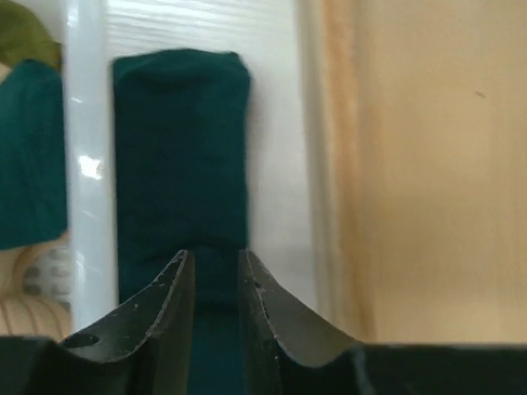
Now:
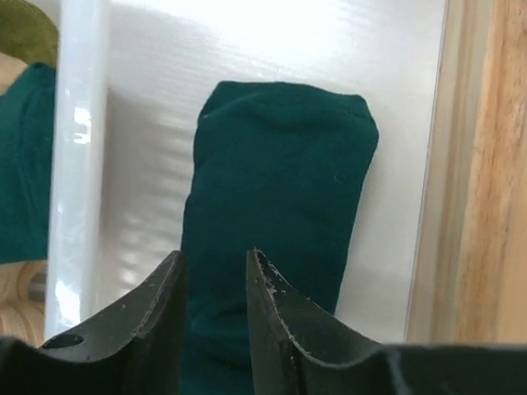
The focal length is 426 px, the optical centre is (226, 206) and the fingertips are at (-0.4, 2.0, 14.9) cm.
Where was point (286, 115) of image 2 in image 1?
[172, 75]
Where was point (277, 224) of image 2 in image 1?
[183, 175]
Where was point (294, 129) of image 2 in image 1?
[182, 87]
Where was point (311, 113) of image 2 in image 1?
[194, 71]
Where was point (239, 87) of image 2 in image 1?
[131, 59]
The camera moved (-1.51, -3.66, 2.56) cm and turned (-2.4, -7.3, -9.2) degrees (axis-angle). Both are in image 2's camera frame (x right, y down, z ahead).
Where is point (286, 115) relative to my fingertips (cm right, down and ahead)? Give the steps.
Same point in image 1: (172, 75)
Lens distortion: small
Without the rotation = (172, 75) rotated by (2.4, 7.3, 9.2) degrees = (249, 53)
Shift in y = 53 − 115 = -62 px
Pixels from centre = 53 − 206 = -153 px
Depth = (focal length × move down − pixels from centre × move ahead) / shift = (426 × (-3.66) − (-153) × 2.56) / (-62) = (-1559.16 − (-391.68)) / (-62) = -1167.48 / (-62) = 18.8 cm
Right of the camera = (x − centre x) × depth / focal length = (286 − 226) × 18.8 / 426 = 2.6 cm
Down from the camera = (y − centre y) × depth / focal length = (115 − 206) × 18.8 / 426 = -4.0 cm
Offset = (right, down, depth) − fingertips = (2.6, -4.0, 18.8) − (-0.4, 2.0, 14.9) = (3.0, -6.0, 3.9) cm
If I closed now, would that point be between the fingertips? no
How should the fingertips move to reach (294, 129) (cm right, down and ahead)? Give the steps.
Same point in image 1: (182, 87)
Lens distortion: small
Without the rotation = (182, 87) rotated by (2.4, 7.3, 9.2) degrees = (257, 67)
Shift in y = 67 − 129 = -62 px
Pixels from centre = 67 − 206 = -139 px
Depth = (focal length × move down − pixels from centre × move ahead) / shift = (426 × (-3.66) − (-139) × 2.56) / (-62) = (-1559.16 − (-355.84)) / (-62) = -1203.32 / (-62) = 19.4 cm
Right of the camera = (x − centre x) × depth / focal length = (294 − 226) × 19.4 / 426 = 3.1 cm
Down from the camera = (y − centre y) × depth / focal length = (129 − 206) × 19.4 / 426 = -3.5 cm
Offset = (right, down, depth) − fingertips = (3.1, -3.5, 19.4) − (-0.4, 2.0, 14.9) = (3.5, -5.5, 4.5) cm
If I closed now, would that point be between the fingertips? no
